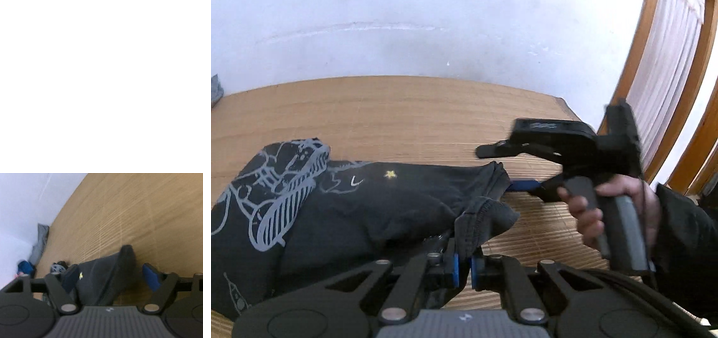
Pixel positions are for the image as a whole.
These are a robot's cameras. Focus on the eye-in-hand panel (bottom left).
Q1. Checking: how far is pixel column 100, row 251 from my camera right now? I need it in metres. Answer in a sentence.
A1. The range from the camera to pixel column 100, row 251 is 0.266 meters.

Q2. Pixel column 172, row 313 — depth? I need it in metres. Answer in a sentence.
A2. In camera coordinates, pixel column 172, row 313 has a depth of 0.053 meters.

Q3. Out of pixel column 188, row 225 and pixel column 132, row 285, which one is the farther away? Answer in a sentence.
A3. Between pixel column 132, row 285 and pixel column 188, row 225, the one that lies farther from the camera is pixel column 132, row 285.

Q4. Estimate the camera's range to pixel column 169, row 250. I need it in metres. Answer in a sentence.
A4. From where the picture was taken, pixel column 169, row 250 is about 0.142 meters away.

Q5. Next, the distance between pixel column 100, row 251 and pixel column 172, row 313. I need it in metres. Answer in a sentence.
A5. The actual distance between pixel column 100, row 251 and pixel column 172, row 313 is close to 0.217 meters.

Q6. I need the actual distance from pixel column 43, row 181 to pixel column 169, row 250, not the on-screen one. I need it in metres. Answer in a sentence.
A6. The segment joining pixel column 43, row 181 and pixel column 169, row 250 has a length of 0.604 meters.

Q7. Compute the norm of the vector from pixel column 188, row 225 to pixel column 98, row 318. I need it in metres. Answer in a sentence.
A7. The 3D distance between pixel column 188, row 225 and pixel column 98, row 318 comes to 0.132 meters.

